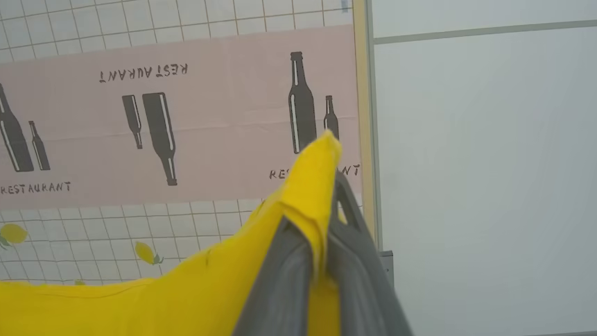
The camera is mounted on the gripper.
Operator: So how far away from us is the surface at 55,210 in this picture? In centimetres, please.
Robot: Depth: 75.1 cm.
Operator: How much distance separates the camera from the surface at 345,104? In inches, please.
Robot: About 24.2 in.
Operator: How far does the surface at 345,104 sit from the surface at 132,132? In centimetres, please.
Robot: approx 41.6 cm
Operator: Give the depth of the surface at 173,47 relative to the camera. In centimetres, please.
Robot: Looks like 61.4 cm.
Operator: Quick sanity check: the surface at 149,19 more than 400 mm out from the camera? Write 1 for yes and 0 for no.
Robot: 1
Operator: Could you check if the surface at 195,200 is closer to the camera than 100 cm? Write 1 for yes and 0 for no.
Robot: 1
